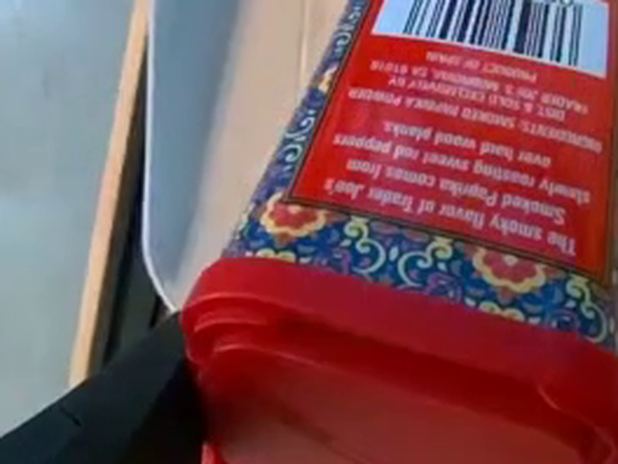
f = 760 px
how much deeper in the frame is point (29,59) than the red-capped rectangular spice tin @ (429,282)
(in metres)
Relative to the camera, point (29,59) is deeper than the red-capped rectangular spice tin @ (429,282) by 1.186 m.
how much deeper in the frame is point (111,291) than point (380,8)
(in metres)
Relative to the camera, point (111,291) is deeper than point (380,8) by 0.186 m.
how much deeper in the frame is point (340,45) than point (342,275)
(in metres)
Relative to the camera, point (340,45) is deeper than point (342,275) by 0.023 m.
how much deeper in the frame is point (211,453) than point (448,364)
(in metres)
Relative to the camera, point (211,453) is deeper than point (448,364) by 0.025 m.
